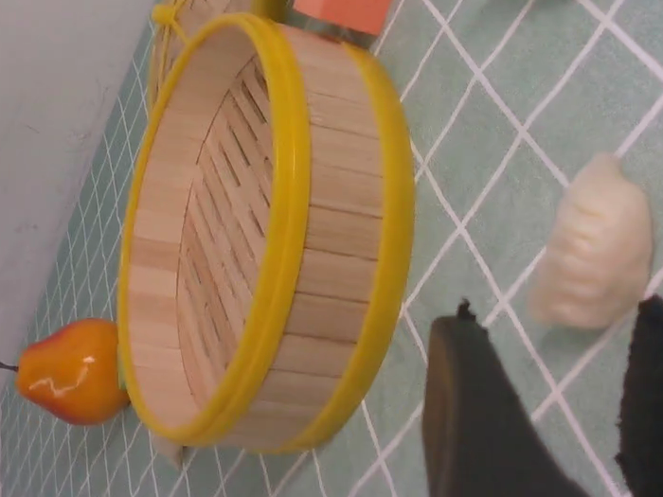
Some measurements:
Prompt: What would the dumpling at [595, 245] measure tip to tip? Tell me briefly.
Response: Roughly 0.049 m.

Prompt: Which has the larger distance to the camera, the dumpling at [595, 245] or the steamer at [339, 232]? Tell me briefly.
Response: I think the steamer.

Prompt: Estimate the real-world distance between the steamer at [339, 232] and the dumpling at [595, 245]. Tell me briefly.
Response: The distance is about 0.123 m.

